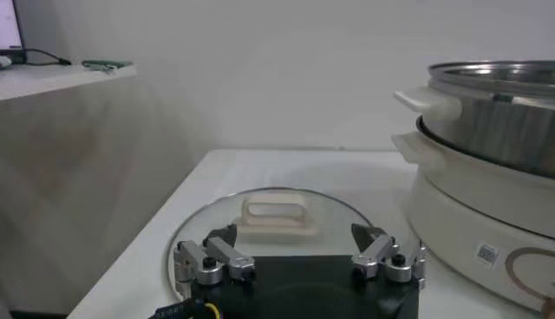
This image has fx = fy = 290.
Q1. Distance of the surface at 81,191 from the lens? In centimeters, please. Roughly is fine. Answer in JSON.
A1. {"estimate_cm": 82}

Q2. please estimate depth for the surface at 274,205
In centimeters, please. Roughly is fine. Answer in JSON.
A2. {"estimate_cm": 35}

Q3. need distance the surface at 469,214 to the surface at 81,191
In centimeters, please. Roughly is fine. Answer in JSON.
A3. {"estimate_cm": 94}

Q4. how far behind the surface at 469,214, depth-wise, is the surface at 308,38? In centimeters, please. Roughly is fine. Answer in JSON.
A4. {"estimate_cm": 32}

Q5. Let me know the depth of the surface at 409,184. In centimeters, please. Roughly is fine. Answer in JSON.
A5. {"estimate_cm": 53}

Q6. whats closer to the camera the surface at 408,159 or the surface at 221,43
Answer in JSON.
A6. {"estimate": "surface at 408,159"}

